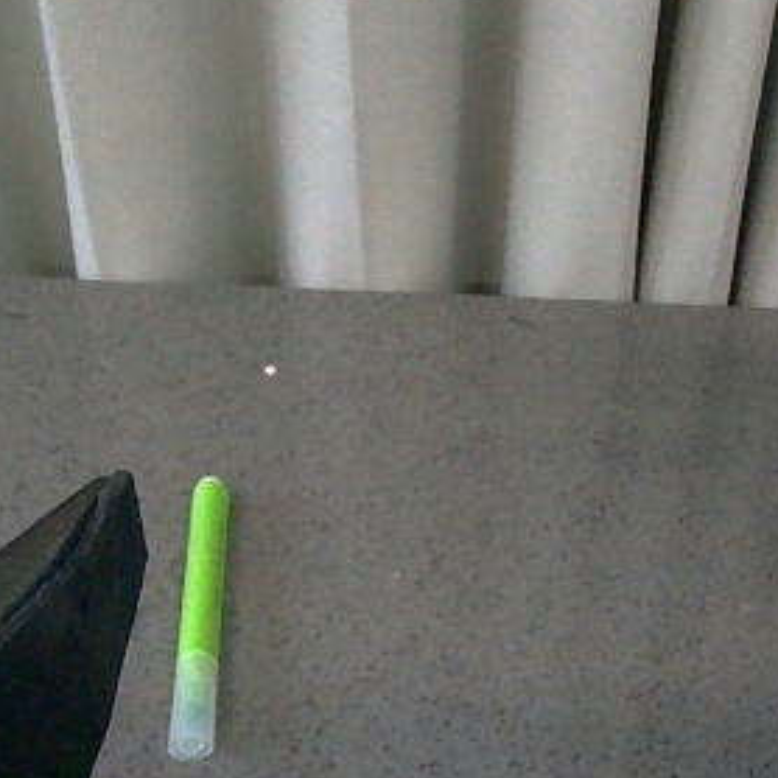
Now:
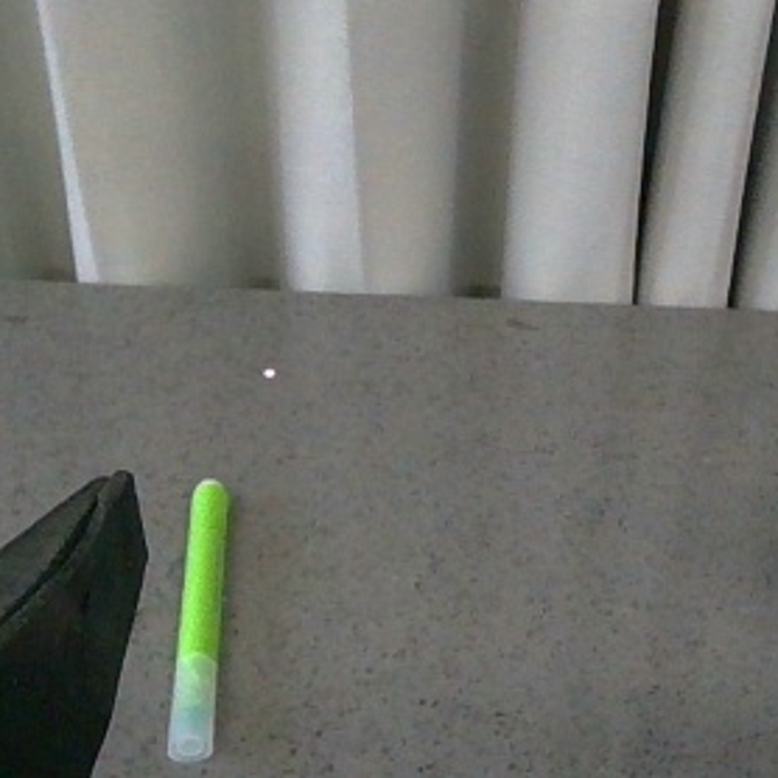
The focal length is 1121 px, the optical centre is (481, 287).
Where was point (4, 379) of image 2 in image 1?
[4, 376]
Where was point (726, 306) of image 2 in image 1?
[727, 303]
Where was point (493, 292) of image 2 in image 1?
[495, 289]
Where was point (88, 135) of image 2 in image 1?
[88, 132]
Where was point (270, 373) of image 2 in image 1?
[270, 370]
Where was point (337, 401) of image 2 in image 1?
[337, 399]
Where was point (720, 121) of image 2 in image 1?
[722, 119]
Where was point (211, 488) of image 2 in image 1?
[211, 484]
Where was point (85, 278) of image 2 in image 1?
[85, 275]
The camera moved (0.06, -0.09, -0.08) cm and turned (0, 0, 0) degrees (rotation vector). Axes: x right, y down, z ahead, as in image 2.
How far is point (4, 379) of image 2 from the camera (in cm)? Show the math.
In image 1: (4, 376)
Lens distortion: small
Without the rotation = (4, 376) rotated by (0, 0, 0) degrees = (4, 376)
Disparity in y = 376 - 379 = -3 px, too small to triangulate
Depth ≈ 57.6 cm
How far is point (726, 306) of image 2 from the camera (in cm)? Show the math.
In image 1: (727, 303)
Lens distortion: small
Without the rotation = (727, 303) rotated by (0, 0, 0) degrees = (727, 303)
Disparity in y = 303 - 306 = -3 px, too small to triangulate
Depth ≈ 67.9 cm
